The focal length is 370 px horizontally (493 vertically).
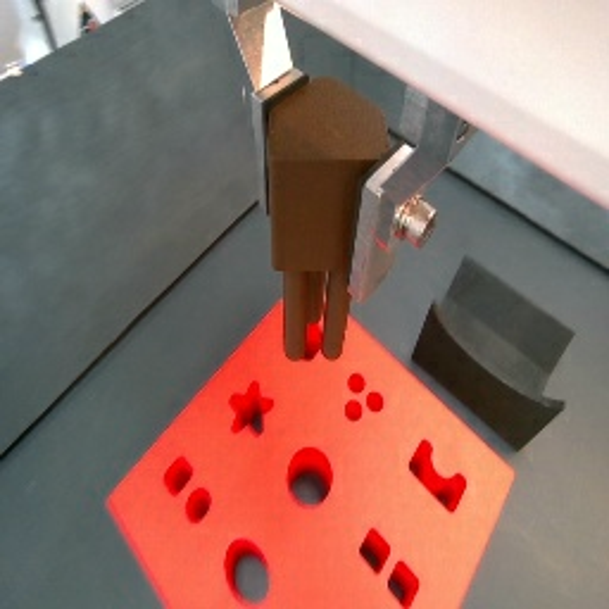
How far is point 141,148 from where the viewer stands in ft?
1.334

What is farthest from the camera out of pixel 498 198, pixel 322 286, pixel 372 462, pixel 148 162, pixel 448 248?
pixel 498 198

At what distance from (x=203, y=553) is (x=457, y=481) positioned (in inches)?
7.92

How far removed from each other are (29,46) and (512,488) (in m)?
0.681

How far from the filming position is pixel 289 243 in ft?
0.479

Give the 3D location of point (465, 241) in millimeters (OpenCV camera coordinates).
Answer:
(211, -62, 466)

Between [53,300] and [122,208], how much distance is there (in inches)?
3.84

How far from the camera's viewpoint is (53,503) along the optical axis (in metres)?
0.329

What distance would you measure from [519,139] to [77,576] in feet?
1.231

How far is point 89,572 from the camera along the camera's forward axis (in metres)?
0.305

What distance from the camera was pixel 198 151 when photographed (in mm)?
443

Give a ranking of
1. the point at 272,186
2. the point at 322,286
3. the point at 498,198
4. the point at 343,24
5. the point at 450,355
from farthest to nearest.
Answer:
the point at 498,198, the point at 450,355, the point at 322,286, the point at 272,186, the point at 343,24

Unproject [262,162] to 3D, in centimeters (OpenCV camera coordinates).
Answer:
(-1.4, -4.3, 14.8)

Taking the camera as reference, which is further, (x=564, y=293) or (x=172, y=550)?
(x=564, y=293)

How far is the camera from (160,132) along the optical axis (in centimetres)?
41.8

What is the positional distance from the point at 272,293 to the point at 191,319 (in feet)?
0.305

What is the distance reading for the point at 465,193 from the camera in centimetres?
50.6

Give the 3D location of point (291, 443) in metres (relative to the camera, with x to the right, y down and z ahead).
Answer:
(-0.005, 0.083, 0.302)

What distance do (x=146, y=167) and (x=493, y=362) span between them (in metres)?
0.403

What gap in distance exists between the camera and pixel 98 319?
385 millimetres

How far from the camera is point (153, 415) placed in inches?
14.38

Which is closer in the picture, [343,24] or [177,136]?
[343,24]
